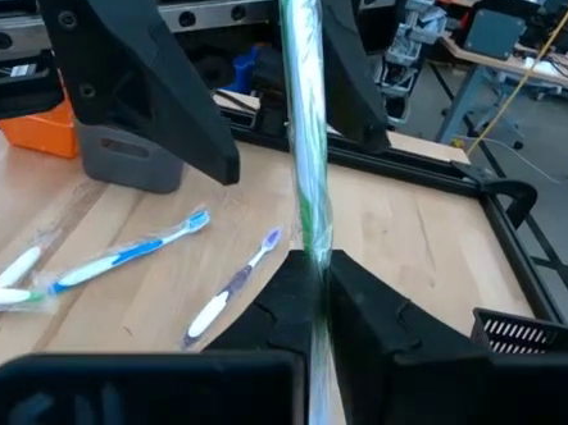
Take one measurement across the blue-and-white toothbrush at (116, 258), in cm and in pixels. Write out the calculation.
Physical size ≈ 18.0 cm
Edge pixels: (50, 290), (208, 216)
Apparent size = √((208 − 50)² + (290 − 216)²) = 174 px
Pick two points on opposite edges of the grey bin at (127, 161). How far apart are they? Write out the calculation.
Physical size ≈ 12.4 cm
Edge pixels: (79, 147), (183, 171)
Apparent size = √((183 − 79)² + (171 − 147)²) = 107 px
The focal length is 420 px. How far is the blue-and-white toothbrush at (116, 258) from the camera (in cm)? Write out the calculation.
Distance = focal length × physical size ÷ apparent size = 420 × 18.0 ÷ 174 = 43.4 cm
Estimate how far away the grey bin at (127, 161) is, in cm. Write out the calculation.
Distance = focal length × physical size ÷ apparent size = 420 × 12.4 ÷ 107 = 48.7 cm
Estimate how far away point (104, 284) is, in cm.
39.8
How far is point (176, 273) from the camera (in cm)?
42.8
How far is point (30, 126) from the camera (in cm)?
51.4
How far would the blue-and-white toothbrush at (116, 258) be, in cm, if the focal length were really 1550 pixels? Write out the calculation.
Distance = focal length × physical size ÷ apparent size = 1550 × 18.0 ÷ 174 = 160.3 cm
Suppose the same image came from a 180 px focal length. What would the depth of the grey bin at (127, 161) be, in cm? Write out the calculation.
Distance = focal length × physical size ÷ apparent size = 180 × 12.4 ÷ 107 = 20.9 cm
